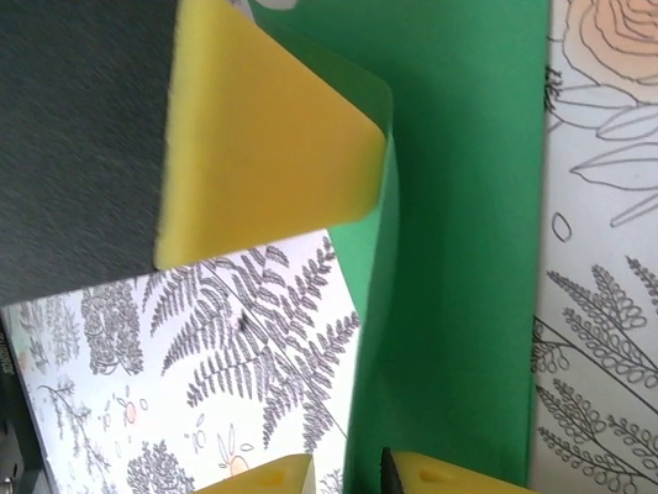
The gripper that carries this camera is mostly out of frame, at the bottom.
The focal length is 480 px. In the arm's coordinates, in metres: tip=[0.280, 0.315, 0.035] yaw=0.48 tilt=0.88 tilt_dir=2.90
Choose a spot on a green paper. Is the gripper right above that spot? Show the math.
Green paper: pixel (445, 394)
Going straight down, the gripper lands at: (368, 467)
Gap right in the image ≈ 0.009 m
Gap up in the image ≈ 0.013 m
Image right, in the arm's axes = (cos(yaw), sin(yaw)) = (cos(0.48), sin(0.48)) = (0.887, 0.462)
Image up, in the arm's axes = (-sin(yaw), cos(yaw)) = (-0.462, 0.887)
Move = gap right · image right + gap up · image up = 0.009 · (0.887, 0.462) + 0.013 · (-0.462, 0.887) = (0.002, 0.016) m
Goal = tip + move = (0.280, 0.315) + (0.002, 0.016) = (0.282, 0.331) m
Length of the move = √(0.002² + 0.016²) = 0.016 m
Lined up (within 0.02 m)? 0.016 < 0.02, so yes
